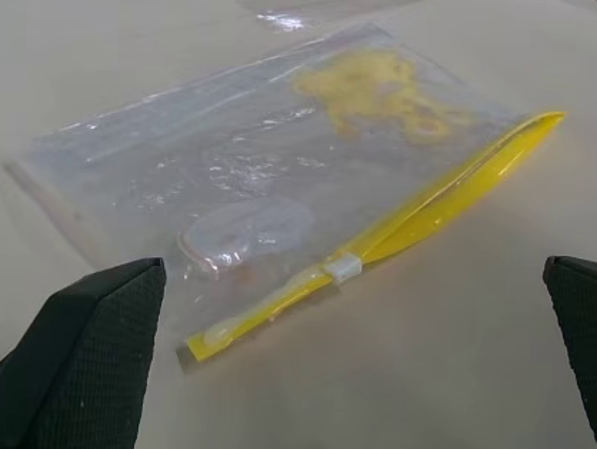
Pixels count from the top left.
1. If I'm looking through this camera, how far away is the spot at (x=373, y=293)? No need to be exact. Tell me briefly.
Along the camera's viewing axis, the spot at (x=373, y=293) is 0.19 m out.
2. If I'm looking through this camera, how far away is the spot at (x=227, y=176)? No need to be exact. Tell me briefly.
Along the camera's viewing axis, the spot at (x=227, y=176) is 0.23 m out.
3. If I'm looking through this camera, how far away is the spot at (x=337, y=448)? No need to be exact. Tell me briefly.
Along the camera's viewing axis, the spot at (x=337, y=448) is 0.15 m out.
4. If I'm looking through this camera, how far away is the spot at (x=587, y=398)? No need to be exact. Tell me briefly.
Along the camera's viewing axis, the spot at (x=587, y=398) is 0.09 m out.
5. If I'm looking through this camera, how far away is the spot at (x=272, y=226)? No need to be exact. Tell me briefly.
Along the camera's viewing axis, the spot at (x=272, y=226) is 0.21 m out.
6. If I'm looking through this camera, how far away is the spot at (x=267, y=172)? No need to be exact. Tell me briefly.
Along the camera's viewing axis, the spot at (x=267, y=172) is 0.24 m out.
